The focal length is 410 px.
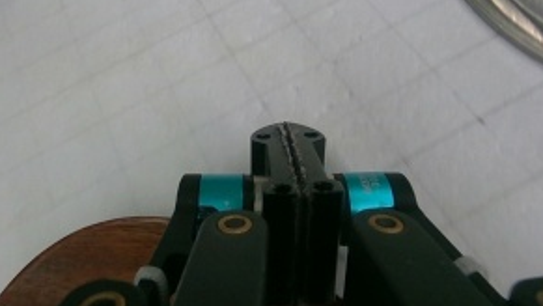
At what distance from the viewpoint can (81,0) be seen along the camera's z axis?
6.10 inches

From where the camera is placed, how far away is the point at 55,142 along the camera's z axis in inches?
5.05

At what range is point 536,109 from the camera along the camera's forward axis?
0.372ft

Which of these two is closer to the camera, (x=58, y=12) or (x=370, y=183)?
(x=370, y=183)

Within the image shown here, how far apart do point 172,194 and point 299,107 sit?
4.5 cm

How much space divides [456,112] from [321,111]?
0.037 metres

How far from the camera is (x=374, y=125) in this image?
4.61 inches

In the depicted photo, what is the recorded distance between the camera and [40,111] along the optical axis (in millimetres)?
135

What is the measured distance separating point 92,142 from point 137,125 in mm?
16

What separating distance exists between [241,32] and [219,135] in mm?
39

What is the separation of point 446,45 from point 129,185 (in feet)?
0.341

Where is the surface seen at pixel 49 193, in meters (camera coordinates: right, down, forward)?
(-0.069, 0.012, 0.121)

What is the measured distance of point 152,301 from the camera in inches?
2.27

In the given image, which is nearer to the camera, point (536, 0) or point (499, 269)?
point (499, 269)

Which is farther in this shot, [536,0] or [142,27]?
[142,27]

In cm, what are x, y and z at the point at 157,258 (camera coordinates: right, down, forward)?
(-1.9, 1.7, 6.6)

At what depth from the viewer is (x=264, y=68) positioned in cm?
13.0

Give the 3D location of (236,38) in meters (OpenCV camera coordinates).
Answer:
(-0.012, -0.039, 0.137)

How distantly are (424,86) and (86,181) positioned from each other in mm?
105

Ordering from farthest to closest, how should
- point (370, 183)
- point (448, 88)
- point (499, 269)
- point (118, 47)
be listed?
point (118, 47) → point (448, 88) → point (499, 269) → point (370, 183)

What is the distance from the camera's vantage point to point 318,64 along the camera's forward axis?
0.128 m

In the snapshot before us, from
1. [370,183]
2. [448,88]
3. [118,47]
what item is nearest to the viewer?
[370,183]

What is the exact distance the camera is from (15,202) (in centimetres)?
12.1
